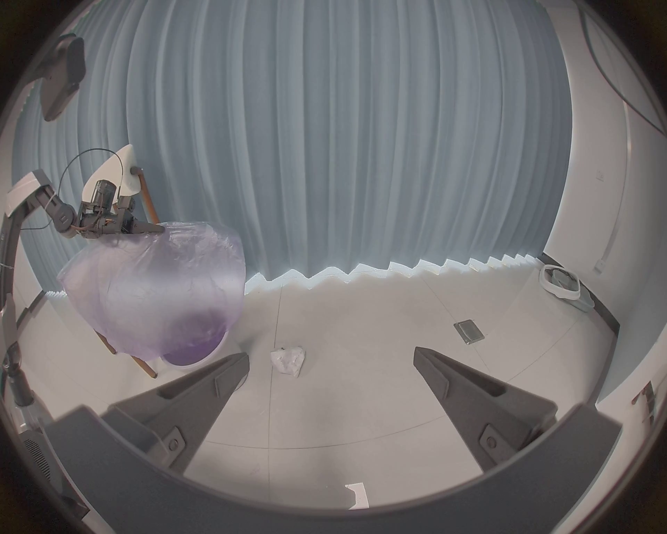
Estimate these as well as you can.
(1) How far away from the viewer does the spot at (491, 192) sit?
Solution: ~71.9 cm
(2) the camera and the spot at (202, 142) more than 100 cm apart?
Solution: Nope
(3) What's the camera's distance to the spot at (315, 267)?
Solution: ~92.7 cm
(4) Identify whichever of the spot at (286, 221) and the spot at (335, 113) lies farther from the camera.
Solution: The spot at (286, 221)
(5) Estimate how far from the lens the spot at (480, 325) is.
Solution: ~61.8 cm
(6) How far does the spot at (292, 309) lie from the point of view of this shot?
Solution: ~76.8 cm
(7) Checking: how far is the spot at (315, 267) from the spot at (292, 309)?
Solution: ~25.8 cm
